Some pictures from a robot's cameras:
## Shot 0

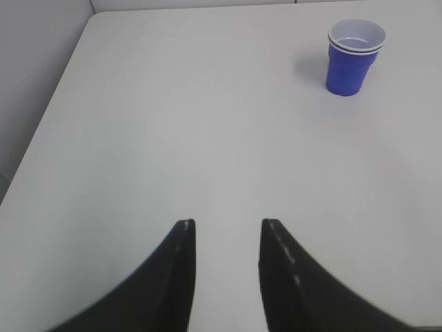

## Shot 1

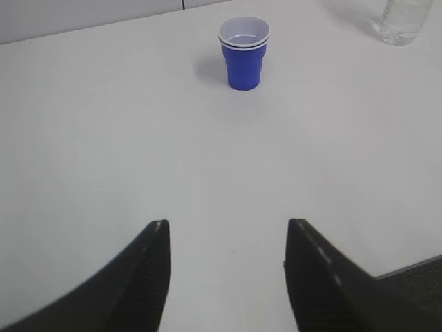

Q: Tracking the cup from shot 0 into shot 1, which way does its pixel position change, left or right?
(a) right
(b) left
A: b
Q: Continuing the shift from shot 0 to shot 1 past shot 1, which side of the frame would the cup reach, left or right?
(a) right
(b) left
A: b
